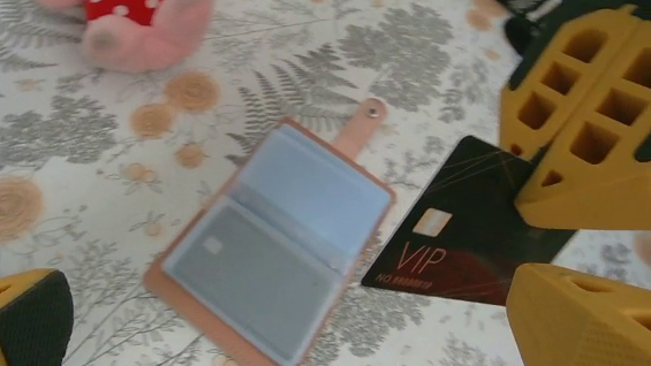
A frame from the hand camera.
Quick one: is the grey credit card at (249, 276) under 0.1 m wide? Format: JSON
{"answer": true}
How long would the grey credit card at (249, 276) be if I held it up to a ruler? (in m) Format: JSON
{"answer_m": 0.095}
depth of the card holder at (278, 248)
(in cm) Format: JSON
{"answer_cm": 28.8}
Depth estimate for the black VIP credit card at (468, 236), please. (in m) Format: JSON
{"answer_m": 0.138}
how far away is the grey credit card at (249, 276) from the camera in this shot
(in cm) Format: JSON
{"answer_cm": 27.5}
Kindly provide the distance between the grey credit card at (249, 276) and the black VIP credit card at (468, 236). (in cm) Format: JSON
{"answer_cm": 16.7}
